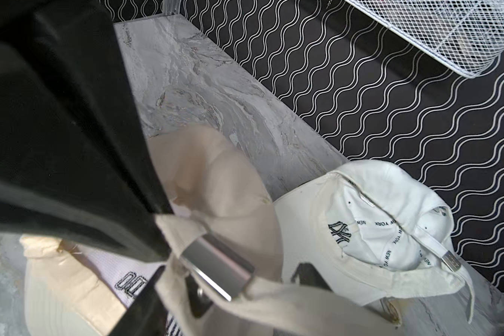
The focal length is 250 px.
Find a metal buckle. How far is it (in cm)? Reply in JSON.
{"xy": [215, 267], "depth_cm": 7.7}
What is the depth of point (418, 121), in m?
0.546
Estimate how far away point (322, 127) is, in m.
0.687
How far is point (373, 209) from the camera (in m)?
0.381
